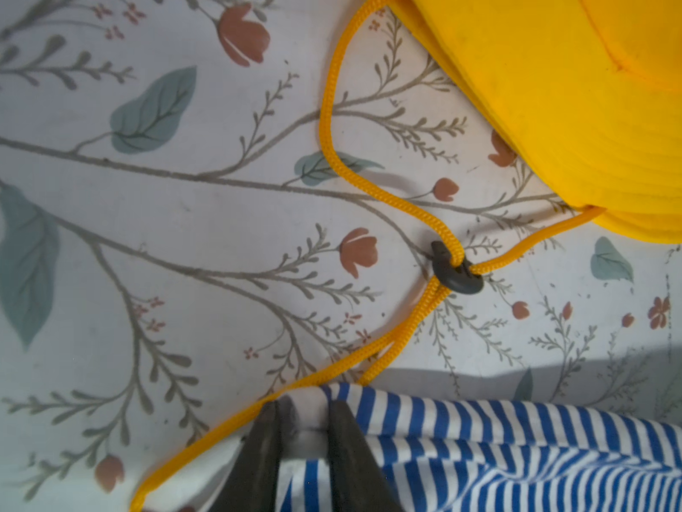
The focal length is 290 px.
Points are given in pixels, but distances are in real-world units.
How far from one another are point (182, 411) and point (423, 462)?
0.279 ft

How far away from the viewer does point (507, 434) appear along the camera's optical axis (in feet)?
0.394

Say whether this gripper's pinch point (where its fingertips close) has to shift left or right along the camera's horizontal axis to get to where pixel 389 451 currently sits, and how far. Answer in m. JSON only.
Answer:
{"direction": "right", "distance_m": 0.028}

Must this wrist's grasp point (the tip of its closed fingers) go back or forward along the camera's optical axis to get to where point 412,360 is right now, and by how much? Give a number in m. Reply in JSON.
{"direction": "forward", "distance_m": 0.021}

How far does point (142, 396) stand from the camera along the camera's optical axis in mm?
82

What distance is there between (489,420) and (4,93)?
185 millimetres

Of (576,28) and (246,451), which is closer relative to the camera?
(246,451)

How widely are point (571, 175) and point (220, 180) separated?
12.7cm

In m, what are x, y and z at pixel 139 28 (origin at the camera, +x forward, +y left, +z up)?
(0.076, 0.058, 0.061)

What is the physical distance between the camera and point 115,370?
7.9 centimetres

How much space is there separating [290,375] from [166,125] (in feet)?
0.277

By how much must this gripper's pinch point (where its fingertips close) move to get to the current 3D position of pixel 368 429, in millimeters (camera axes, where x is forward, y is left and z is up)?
(7, -20, -5)

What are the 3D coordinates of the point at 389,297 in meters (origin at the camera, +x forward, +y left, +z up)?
(0.109, -0.017, -0.014)

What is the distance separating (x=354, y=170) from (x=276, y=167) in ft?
0.089

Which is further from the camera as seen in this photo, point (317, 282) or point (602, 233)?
point (602, 233)

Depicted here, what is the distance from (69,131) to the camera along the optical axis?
71mm

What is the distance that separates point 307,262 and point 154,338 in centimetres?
5.2

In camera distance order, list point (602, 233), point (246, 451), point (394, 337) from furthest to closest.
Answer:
1. point (602, 233)
2. point (394, 337)
3. point (246, 451)

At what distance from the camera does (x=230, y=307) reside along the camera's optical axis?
0.294 ft

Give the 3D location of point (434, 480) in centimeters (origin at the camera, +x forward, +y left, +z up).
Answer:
(10.7, -3.3, -7.5)

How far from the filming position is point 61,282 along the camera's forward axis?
7.3cm

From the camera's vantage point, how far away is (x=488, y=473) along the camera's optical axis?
11.8 cm

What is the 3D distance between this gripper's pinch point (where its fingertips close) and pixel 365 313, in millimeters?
38

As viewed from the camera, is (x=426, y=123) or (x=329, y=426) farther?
(x=426, y=123)

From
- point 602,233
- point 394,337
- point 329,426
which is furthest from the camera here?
point 602,233

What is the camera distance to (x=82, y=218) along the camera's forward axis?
74mm

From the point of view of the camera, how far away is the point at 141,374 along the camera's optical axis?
0.082 metres
